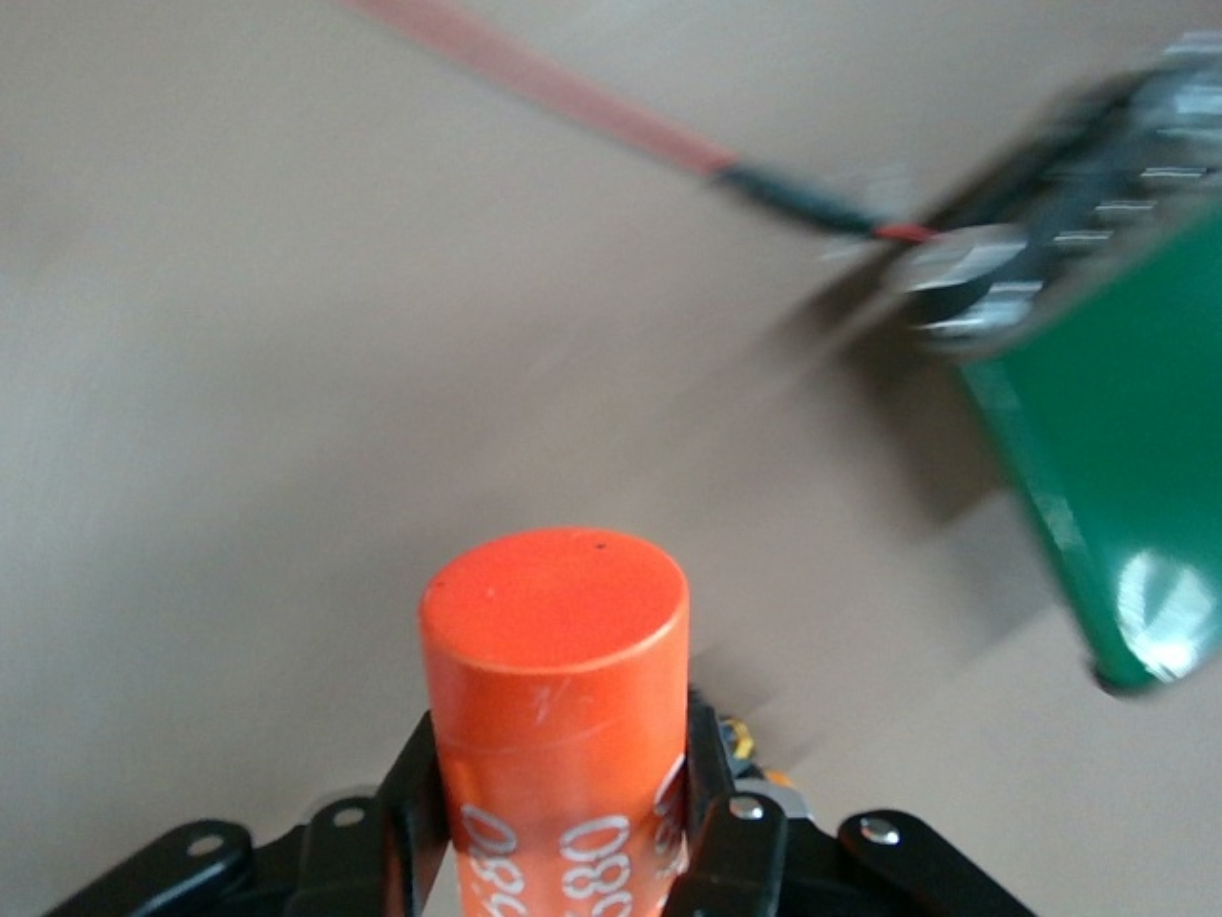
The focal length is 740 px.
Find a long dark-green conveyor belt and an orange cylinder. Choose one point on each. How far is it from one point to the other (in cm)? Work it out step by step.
Long dark-green conveyor belt: pixel (1127, 478), depth ≈ 22.3 cm
Orange cylinder: pixel (554, 660), depth ≈ 11.3 cm
Difference in the image plane ≈ 16.7 cm
Depth difference = 22.3 − 11.3 = 11.0 cm
Distance = √(difference in the image plane² + depth difference²) = √(16.7² + 11.0²) = 20.0 cm
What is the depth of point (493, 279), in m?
0.232
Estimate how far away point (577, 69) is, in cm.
21.5
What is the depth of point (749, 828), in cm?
11.0
